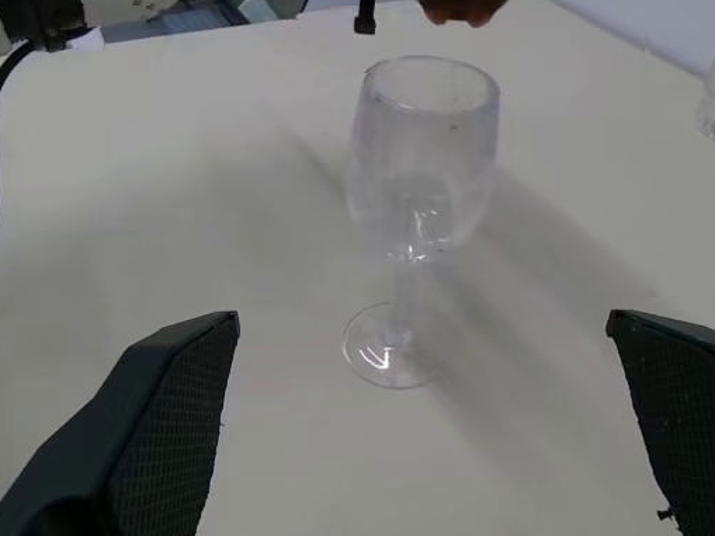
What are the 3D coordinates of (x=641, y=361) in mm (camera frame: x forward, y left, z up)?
(93, -48, -16)

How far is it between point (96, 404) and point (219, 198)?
401 mm

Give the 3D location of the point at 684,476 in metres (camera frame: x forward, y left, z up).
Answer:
(0.079, -0.048, -0.030)

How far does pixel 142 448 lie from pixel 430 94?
0.21m

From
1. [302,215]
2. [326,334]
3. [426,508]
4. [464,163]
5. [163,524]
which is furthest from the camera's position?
[302,215]

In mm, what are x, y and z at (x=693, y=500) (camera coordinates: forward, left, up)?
(77, -48, -33)

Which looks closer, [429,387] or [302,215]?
[429,387]

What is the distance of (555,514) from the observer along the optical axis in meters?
0.28

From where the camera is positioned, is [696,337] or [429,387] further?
[429,387]

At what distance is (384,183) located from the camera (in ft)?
0.76

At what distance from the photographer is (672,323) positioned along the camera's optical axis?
8.9 centimetres

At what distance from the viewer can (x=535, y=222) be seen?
1.480 ft

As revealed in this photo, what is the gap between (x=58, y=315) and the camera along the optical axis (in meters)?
0.36

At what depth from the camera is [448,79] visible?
237 millimetres

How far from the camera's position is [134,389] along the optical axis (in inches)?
2.71

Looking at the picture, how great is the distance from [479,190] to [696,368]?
0.17 m

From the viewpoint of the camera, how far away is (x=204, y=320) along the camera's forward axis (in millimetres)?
96

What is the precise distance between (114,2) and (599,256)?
14.41 inches

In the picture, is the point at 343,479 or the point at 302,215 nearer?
the point at 343,479

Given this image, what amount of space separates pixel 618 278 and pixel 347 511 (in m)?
0.27

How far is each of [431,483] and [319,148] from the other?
0.33 metres

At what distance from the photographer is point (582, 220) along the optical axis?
0.46 metres

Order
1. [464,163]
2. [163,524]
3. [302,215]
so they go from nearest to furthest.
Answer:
[163,524] < [464,163] < [302,215]
